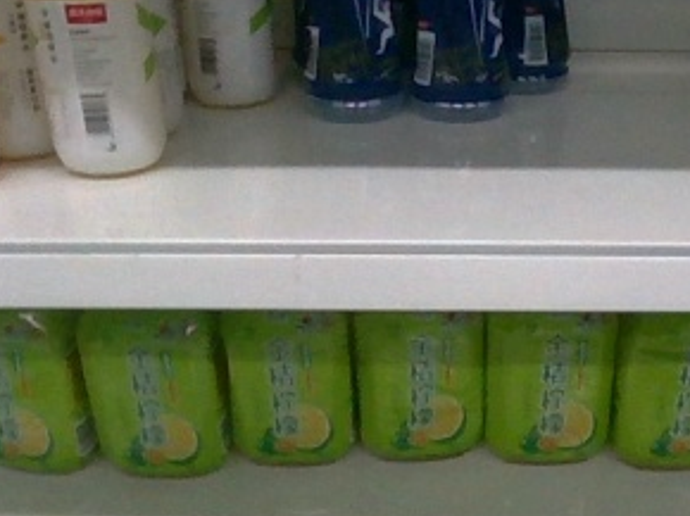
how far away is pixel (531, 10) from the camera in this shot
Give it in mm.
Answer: Estimated at 693 mm.
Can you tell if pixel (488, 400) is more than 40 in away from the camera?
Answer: no
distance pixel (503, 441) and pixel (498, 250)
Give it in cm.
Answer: 27.7 cm
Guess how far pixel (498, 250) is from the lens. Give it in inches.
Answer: The depth is 19.1 in.
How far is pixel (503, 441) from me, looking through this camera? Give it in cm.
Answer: Around 71.7 cm.
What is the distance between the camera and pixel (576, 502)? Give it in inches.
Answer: About 26.9 in from the camera.
